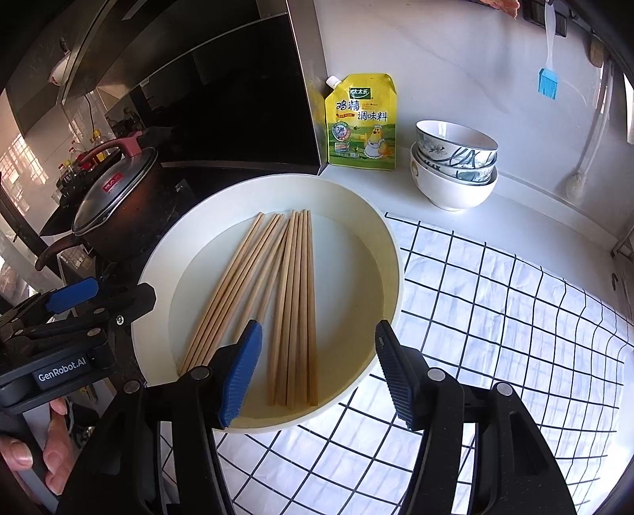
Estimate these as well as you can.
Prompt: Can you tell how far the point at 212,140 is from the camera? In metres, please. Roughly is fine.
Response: 0.45

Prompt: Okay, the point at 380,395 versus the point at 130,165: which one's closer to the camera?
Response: point at 380,395

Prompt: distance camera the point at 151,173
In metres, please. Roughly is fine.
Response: 0.27

